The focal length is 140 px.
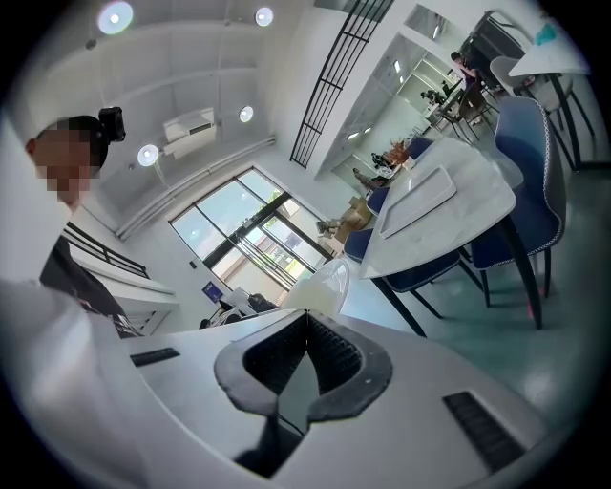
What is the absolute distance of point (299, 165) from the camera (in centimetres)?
509.6

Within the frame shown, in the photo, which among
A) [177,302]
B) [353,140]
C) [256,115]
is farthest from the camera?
[353,140]

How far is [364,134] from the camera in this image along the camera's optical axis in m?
4.732

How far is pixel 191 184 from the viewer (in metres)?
3.281

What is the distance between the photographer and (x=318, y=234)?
4.363m

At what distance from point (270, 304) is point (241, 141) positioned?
520.8 cm

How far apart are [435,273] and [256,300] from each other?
277.5cm

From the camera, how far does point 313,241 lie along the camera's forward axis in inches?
168.14

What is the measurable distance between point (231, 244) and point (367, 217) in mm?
3683

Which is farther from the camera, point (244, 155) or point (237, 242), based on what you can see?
point (244, 155)

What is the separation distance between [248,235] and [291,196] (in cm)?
192.8

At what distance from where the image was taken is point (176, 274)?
8.376ft

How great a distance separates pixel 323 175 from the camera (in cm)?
524.1

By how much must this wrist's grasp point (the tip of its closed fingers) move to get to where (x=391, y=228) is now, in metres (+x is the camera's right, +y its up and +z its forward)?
(0.371, 0.101, 0.452)

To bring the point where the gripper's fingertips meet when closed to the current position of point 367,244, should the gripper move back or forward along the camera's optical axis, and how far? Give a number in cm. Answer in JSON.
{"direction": "forward", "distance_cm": 68.8}

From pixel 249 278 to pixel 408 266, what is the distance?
3529mm

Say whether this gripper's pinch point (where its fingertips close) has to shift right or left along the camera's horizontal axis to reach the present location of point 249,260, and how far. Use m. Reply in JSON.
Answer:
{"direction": "left", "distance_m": 1.422}

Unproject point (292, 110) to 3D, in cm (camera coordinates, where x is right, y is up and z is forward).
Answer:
(-41.3, 404.1, 360.1)

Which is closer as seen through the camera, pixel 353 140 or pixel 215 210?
pixel 215 210

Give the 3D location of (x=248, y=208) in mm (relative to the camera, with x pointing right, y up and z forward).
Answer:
(-1678, 922, 4030)

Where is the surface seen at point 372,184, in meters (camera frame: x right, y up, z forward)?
(2.589, 2.142, 5.114)

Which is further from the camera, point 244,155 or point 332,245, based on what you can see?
point 244,155

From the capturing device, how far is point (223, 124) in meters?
3.238

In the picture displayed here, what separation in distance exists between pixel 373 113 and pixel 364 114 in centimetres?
75.7

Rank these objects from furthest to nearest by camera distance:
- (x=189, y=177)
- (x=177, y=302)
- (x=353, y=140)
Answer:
(x=353, y=140), (x=189, y=177), (x=177, y=302)

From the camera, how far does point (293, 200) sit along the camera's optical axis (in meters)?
4.668

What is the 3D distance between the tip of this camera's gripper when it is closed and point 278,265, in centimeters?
371.6
